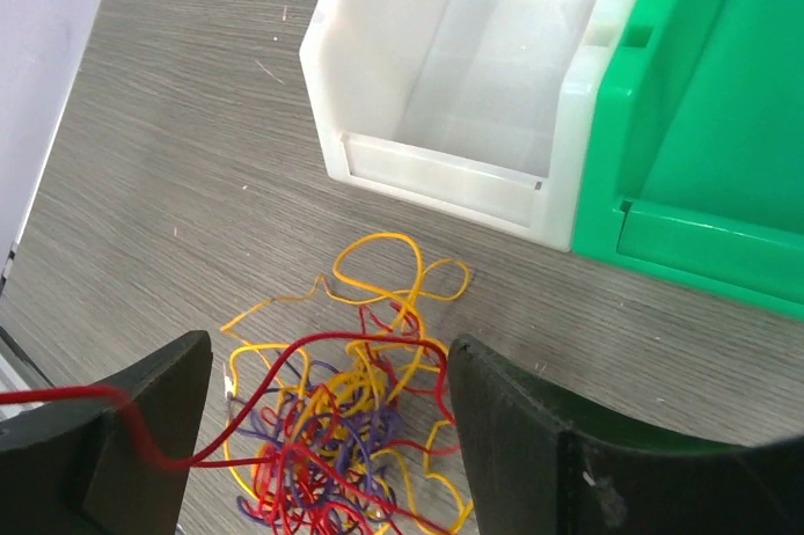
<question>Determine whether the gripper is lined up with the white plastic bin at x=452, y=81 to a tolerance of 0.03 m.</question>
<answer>no</answer>
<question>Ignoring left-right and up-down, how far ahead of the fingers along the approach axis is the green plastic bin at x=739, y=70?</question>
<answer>101 mm</answer>
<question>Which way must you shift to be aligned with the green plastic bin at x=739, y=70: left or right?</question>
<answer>right</answer>
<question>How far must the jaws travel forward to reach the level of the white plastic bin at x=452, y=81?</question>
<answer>161 mm</answer>
